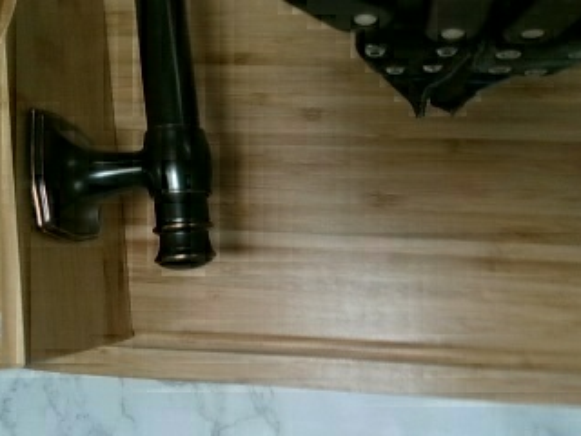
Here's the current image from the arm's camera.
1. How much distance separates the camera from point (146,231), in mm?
298
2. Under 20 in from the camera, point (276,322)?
Yep
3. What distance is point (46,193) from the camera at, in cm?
21.9
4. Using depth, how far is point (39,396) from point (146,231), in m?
0.110
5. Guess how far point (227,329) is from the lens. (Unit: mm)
287
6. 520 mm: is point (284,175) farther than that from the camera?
Nope
